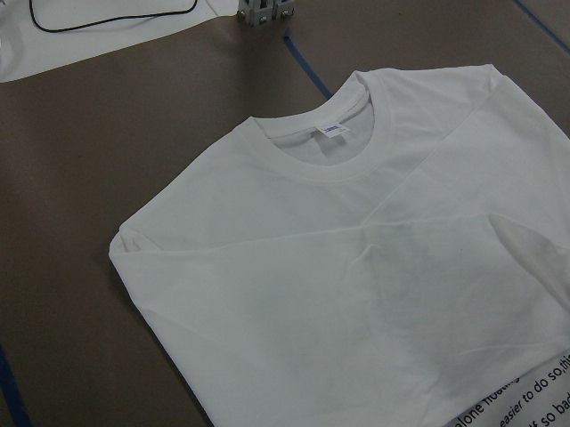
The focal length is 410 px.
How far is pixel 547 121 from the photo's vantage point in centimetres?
50.6

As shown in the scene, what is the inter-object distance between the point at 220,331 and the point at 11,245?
194mm

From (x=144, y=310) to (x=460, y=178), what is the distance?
0.358m

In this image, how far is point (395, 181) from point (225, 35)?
0.894ft

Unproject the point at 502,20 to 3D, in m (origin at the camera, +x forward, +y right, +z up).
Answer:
(0.620, 0.327, 0.294)

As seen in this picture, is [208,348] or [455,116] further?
[455,116]

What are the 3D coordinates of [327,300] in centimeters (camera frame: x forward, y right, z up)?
(37.8, 3.8, -7.7)

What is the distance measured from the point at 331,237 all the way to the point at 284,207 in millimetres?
55

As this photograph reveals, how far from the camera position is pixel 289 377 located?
34.3 centimetres

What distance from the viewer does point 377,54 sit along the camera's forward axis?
0.539m

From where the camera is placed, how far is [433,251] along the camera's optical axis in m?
0.420

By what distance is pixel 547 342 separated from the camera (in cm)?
39.3

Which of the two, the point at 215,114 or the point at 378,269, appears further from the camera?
the point at 215,114

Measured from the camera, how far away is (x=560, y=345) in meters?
0.394

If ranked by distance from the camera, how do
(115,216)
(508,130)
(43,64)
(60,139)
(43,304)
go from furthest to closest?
(43,64), (508,130), (60,139), (115,216), (43,304)

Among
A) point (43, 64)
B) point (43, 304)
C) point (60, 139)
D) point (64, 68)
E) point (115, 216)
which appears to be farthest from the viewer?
point (43, 64)

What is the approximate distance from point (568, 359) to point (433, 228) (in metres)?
0.173

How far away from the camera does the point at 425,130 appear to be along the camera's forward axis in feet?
1.616

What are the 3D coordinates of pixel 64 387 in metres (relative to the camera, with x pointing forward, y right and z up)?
(0.314, -0.168, -0.131)

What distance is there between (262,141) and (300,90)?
0.093 meters

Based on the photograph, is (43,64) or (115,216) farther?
(43,64)

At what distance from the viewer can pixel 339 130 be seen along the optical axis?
1.510 feet

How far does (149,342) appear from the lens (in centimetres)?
33.9
